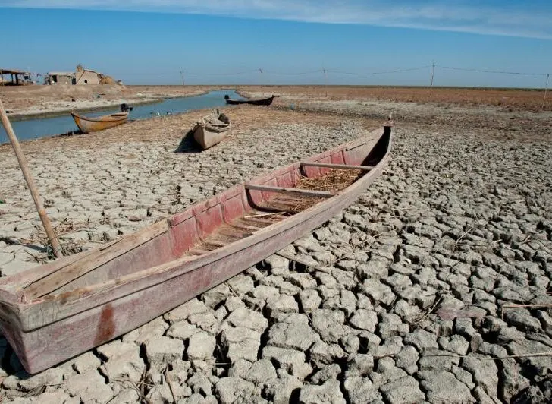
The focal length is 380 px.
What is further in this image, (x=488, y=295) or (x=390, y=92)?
(x=390, y=92)

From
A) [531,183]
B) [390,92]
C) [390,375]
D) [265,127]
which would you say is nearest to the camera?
[390,375]

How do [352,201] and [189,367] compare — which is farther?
[352,201]

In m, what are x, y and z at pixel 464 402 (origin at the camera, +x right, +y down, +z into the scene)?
(1.31, 1.40, 2.65)

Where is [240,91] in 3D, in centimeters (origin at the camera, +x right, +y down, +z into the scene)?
(-696, -2178, 7500)

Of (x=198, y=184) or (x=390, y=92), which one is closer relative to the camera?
(x=198, y=184)

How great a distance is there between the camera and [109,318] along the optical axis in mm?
2945

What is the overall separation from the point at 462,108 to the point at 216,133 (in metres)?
18.2

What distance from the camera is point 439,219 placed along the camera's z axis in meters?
5.92

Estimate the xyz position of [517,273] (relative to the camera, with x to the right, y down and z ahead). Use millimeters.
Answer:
(2736, 803, 4305)

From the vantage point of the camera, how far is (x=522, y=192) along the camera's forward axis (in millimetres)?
7129

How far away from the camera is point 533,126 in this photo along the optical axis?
51.6 ft

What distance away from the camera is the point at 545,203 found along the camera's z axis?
647 cm

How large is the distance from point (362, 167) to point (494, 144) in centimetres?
675

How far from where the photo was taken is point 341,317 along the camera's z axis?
11.7 feet

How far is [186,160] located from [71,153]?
381cm

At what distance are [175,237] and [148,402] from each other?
186cm

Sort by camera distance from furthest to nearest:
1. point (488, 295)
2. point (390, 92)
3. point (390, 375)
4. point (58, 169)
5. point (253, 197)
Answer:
point (390, 92), point (58, 169), point (253, 197), point (488, 295), point (390, 375)

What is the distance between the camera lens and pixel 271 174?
6551 mm

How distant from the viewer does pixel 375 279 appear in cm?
421

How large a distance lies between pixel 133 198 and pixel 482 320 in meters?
5.95

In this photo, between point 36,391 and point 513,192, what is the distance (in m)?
7.76

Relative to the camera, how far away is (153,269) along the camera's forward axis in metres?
3.10
